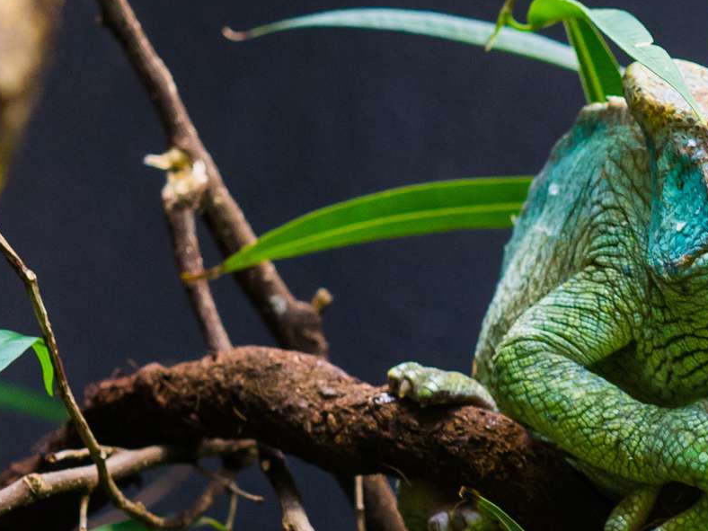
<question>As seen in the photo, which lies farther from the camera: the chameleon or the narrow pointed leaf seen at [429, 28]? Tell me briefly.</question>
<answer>The narrow pointed leaf is more distant.</answer>
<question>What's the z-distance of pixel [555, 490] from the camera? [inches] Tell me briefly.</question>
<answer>Looks like 15.6 in.</answer>
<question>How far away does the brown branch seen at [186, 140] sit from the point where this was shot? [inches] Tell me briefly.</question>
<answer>Approximately 20.7 in.</answer>
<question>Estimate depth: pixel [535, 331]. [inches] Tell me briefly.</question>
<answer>15.4 in or so.</answer>
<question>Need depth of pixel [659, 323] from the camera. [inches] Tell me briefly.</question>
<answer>Pixel [659, 323] sits about 15.5 in away.</answer>
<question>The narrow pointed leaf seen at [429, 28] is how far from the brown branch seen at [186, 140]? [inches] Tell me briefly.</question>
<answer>They're about 3.6 in apart.</answer>
